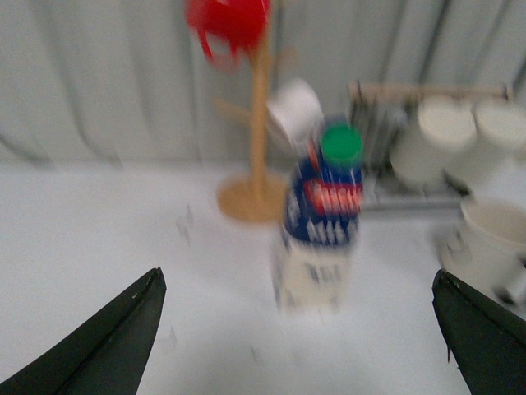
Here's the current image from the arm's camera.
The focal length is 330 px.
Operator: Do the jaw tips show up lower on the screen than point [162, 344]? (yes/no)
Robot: no
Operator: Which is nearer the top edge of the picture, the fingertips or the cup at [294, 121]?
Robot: the cup at [294, 121]
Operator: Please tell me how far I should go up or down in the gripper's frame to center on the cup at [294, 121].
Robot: 57 millimeters down
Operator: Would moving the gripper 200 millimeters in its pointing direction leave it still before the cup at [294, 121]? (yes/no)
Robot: yes
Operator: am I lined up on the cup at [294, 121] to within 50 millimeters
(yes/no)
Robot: no
